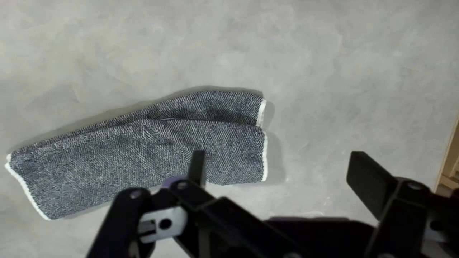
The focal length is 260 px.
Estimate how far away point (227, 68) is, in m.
0.418
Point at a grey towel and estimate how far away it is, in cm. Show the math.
Position in the image: (128, 151)
Edge pixels: (14, 176), (262, 130)
Span in pixels = √((262 − 14)² + (176 − 130)²) = 252 px
True span ≈ 38.9 cm
Depth = focal length × true span / span in pixels = 260 × 38.9 / 252 = 40.1 cm
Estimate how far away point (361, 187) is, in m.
0.146
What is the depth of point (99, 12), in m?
0.366
